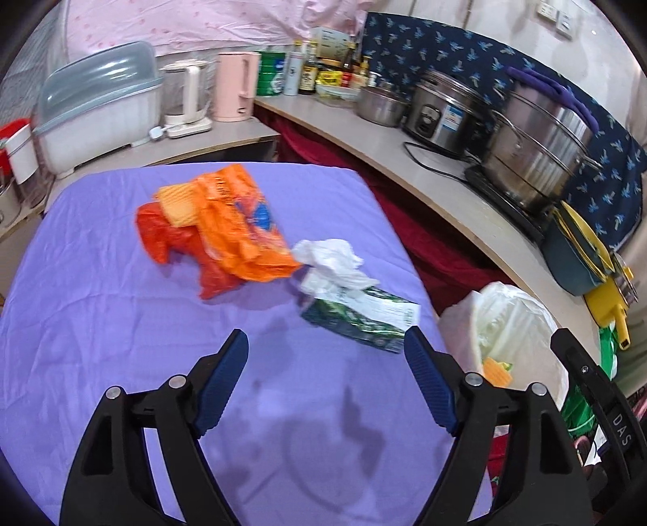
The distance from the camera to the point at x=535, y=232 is forty-five centimetres.
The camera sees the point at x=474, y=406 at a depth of six centimetres.
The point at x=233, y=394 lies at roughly nineteen centimetres from the camera.
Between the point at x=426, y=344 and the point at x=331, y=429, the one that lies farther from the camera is the point at x=331, y=429.
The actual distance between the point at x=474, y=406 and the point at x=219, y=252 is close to twenty-one centimetres.
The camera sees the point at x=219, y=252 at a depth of twenty-one centimetres.
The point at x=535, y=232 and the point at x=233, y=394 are sixty-eight centimetres apart.
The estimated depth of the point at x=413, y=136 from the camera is seventy-two centimetres.
